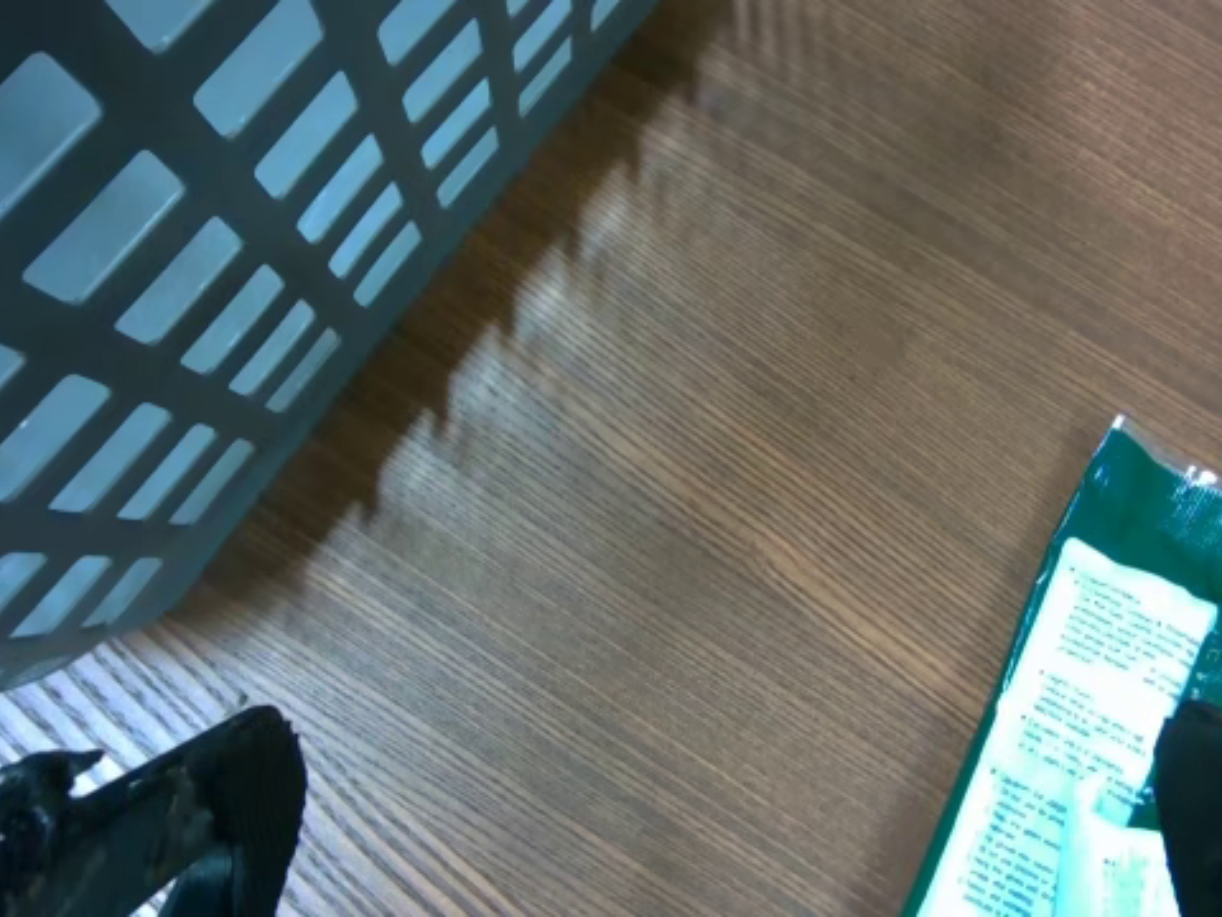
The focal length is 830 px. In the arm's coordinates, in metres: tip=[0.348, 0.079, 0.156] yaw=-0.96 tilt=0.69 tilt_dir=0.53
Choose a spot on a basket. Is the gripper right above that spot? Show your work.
Basket: at (174, 255)
Spot straight below the gripper: (693, 689)
Offset right in the image ~ -0.101 m
Offset up in the image ~ 0.081 m
Image right, in the arm's axes = (cos(yaw), sin(yaw)) = (cos(-0.96), sin(-0.96)) = (0.574, -0.819)
Image up, in the arm's axes = (-sin(yaw), cos(yaw)) = (0.819, 0.574)
Move = offset right * image right + offset up * image up = -0.101 * (0.574, -0.819) + 0.081 * (0.819, 0.574) = (0.008, 0.129) m
Goal = tip + move = (0.348, 0.079) + (0.008, 0.129) = (0.356, 0.208) m
Length of the move = sqrt(0.008**2 + 0.129**2) = 0.129 m
Lined up (within 0.02 m)? 0.129 >= 0.02, so no
